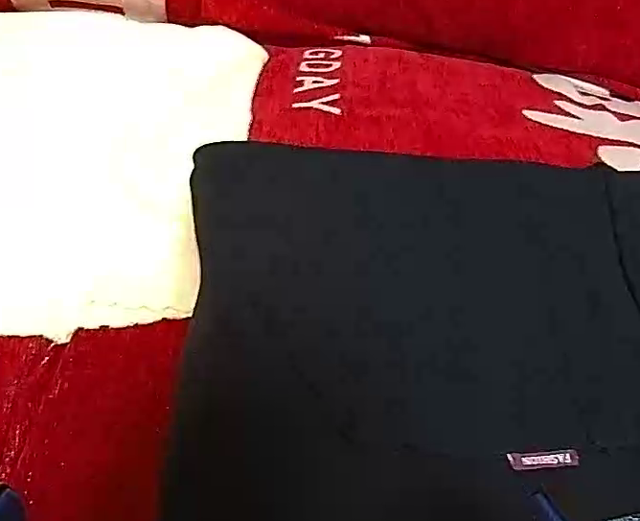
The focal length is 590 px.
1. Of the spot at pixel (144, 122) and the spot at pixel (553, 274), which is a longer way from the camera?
That would be the spot at pixel (144, 122).
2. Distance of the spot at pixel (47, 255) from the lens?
The camera is 27.6 centimeters from the spot at pixel (47, 255).
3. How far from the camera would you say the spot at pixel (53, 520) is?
19.2 centimeters.
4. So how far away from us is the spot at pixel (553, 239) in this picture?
Looks like 20.9 centimeters.
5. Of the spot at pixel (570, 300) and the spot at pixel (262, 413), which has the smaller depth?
Looks like the spot at pixel (262, 413).
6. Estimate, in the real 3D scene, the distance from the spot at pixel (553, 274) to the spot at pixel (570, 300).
My estimate is 1.2 centimeters.
